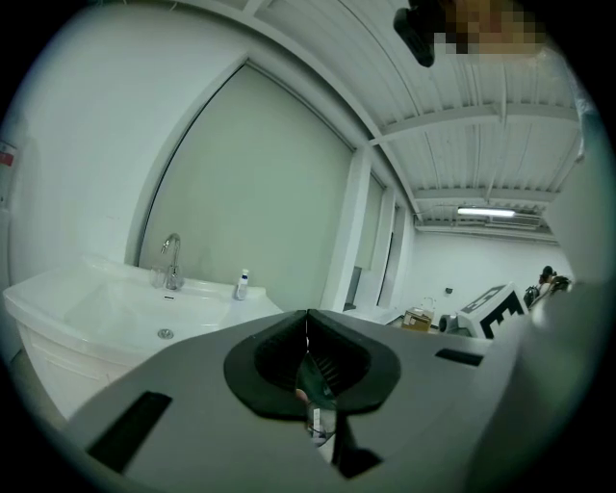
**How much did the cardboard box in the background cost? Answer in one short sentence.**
The photo can't show what the cardboard box cost.

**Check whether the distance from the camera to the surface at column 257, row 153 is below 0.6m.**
nope

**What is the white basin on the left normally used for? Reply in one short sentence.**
It is normally used for washing hands or other things with water.

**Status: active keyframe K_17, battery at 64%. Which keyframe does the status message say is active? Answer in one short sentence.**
The active keyframe is K_17.

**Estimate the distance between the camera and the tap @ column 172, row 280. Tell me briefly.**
I'd say 0.48m.

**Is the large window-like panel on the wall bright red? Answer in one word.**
No

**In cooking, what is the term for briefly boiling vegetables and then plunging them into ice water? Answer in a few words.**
Blanching

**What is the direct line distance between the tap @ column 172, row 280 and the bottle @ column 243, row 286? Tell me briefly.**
Roughly 0.32m in a straight line.

